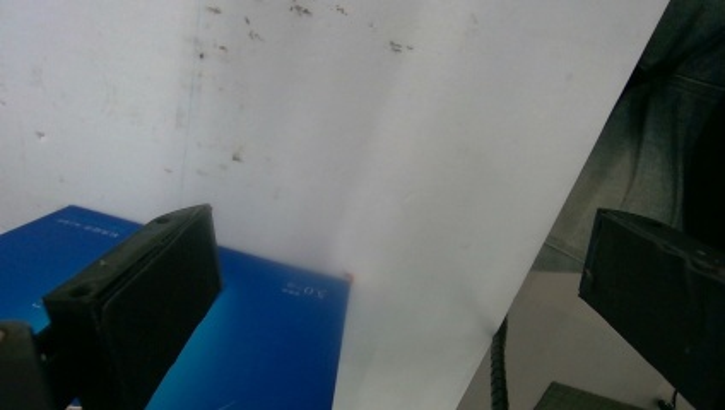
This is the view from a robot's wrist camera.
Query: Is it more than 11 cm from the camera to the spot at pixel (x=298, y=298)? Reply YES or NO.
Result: YES
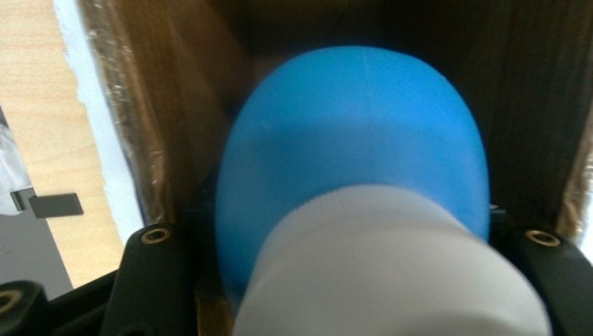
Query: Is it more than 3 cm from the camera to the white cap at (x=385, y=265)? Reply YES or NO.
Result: YES
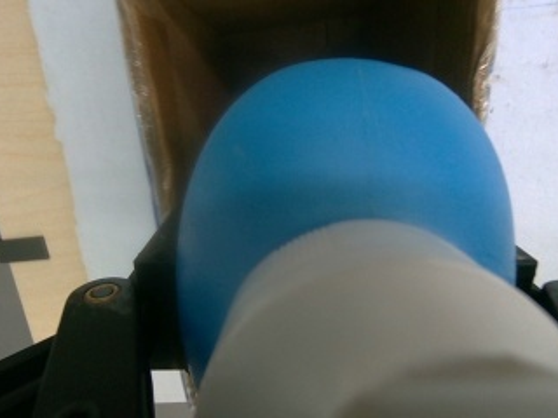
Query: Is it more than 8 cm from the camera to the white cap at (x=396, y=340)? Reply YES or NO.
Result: NO
